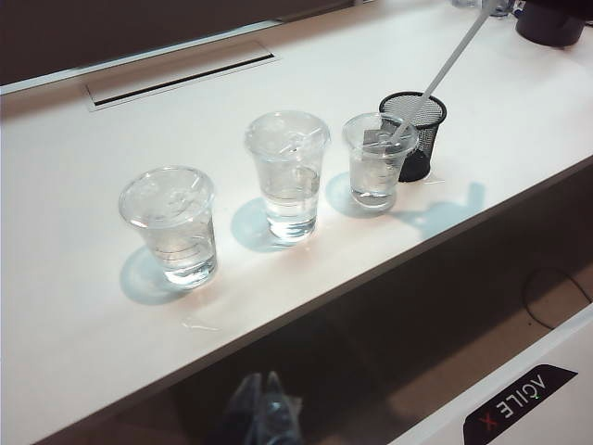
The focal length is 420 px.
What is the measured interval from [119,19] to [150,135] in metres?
0.295

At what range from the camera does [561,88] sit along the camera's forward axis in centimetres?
80.7

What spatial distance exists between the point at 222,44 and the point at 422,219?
2.144ft

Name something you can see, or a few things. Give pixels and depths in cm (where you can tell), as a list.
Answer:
- straw (445, 69)
- small coffee cup (375, 162): 52.1 cm

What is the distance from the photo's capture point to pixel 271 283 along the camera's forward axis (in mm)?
510

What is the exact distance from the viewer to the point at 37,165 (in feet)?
2.204

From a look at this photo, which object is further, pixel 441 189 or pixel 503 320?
pixel 503 320

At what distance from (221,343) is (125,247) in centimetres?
19.9

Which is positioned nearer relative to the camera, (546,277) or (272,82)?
(272,82)

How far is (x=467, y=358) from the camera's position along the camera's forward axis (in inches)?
47.16

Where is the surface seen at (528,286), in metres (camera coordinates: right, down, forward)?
(0.723, 0.201, 1.365)

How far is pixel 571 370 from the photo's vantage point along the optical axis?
0.431 metres

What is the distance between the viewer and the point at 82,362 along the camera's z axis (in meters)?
0.446

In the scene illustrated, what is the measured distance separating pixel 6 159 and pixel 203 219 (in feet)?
1.511

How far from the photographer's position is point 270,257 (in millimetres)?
538

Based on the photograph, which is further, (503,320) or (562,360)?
(503,320)

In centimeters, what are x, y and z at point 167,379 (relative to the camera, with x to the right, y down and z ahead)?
(-14.2, 16.2, 43.7)

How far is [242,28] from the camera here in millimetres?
996
